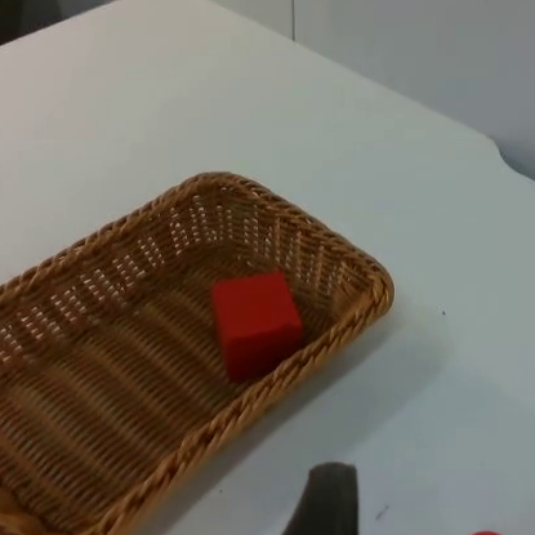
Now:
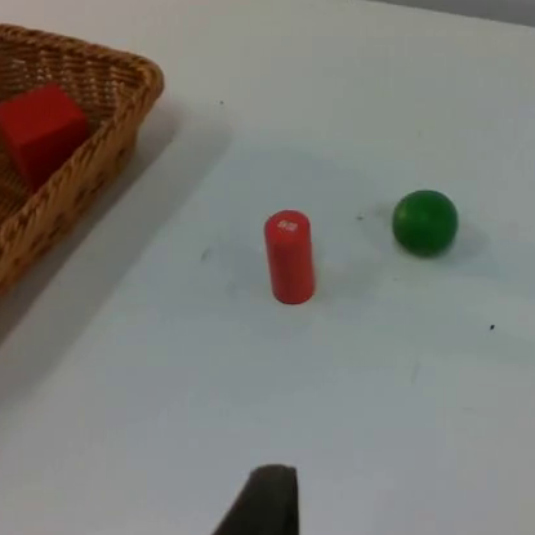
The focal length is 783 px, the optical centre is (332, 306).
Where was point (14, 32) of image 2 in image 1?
[256, 192]
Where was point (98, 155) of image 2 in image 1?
[303, 372]
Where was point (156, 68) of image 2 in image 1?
[388, 281]
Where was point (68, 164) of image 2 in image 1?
[271, 377]
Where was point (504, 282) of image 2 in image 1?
out of view
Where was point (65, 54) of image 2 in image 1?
[299, 231]
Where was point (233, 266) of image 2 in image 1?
out of view
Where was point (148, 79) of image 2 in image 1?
[377, 291]
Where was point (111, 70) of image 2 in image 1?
[341, 264]
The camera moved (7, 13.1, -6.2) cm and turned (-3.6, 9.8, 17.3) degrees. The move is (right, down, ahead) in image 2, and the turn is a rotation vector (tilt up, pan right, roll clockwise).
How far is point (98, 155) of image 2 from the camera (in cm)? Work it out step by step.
Match in image 1: (303, 372)
Lens distortion: small
With the camera's turn undone = (303, 372) rotated by (3.6, -9.8, -17.3) degrees = (183, 350)
Disparity in y = 350 - 155 = 195 px
Pixels from centre = 350 - 306 = 44 px
Depth = (focal length * move down - pixels from centre * move ahead) / disparity = (783 * 13.1 - 44 * (-6.2)) / 195 = (10257.3 - (-272.8)) / 195 = 10530.1 / 195 = 54.0 cm
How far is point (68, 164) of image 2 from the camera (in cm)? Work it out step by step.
Match in image 1: (271, 377)
Lens distortion: small
With the camera's turn undone = (271, 377) rotated by (3.6, -9.8, -17.3) degrees = (153, 365)
Disparity in y = 365 - 164 = 201 px
Pixels from centre = 365 - 306 = 59 px
Depth = (focal length * move down - pixels from centre * move ahead) / disparity = (783 * 13.1 - 59 * (-6.2)) / 201 = (10257.3 - (-365.8)) / 201 = 10623.1 / 201 = 52.9 cm
